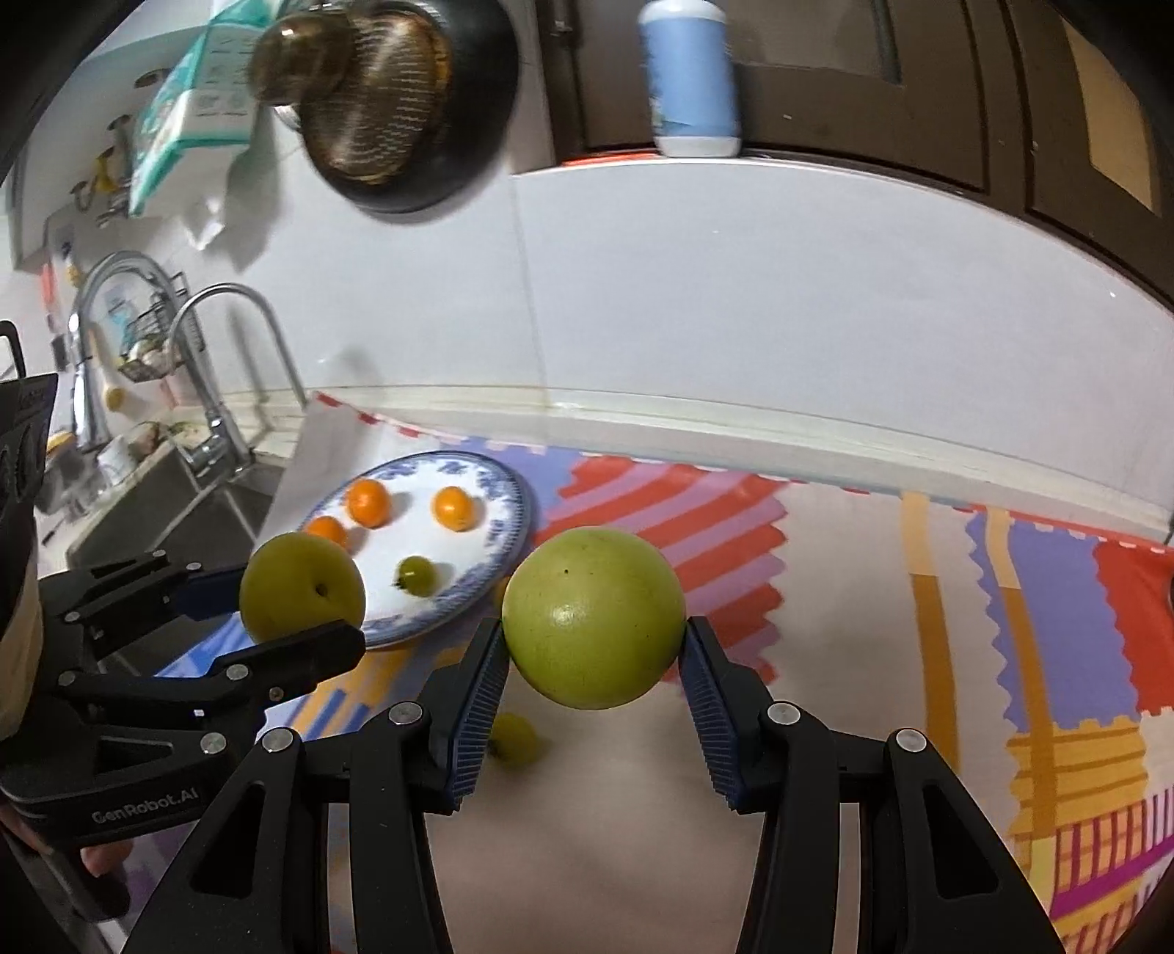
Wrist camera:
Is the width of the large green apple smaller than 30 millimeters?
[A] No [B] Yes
A
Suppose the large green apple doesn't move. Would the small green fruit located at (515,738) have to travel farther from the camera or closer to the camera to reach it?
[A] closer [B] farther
A
